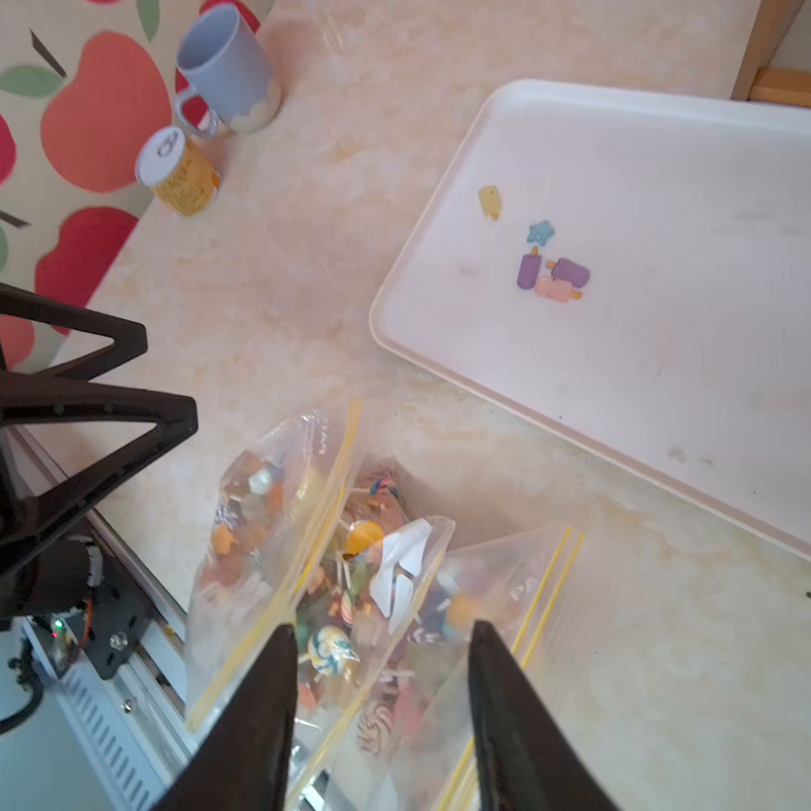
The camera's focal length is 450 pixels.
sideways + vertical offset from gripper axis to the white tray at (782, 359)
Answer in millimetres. right 255, down 24
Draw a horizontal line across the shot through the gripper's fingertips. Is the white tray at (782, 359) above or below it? Above.
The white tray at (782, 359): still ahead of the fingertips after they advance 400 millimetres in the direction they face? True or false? False.
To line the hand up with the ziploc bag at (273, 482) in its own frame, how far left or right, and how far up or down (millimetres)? left 72, down 99
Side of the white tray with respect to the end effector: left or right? right
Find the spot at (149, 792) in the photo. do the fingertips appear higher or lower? Higher.
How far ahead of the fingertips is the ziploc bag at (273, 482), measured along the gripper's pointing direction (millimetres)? 184
